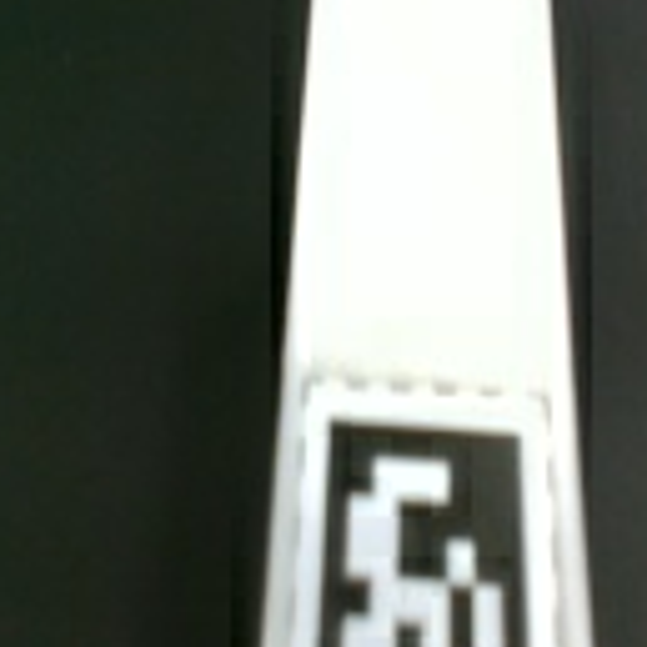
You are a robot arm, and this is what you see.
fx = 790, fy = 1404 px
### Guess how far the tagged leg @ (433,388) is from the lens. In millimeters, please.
82 mm

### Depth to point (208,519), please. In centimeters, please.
11 cm

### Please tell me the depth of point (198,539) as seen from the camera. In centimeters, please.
11 cm

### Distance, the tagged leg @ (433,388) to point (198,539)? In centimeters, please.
4 cm

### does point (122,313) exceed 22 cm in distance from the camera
Nope

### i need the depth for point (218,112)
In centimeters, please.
14 cm

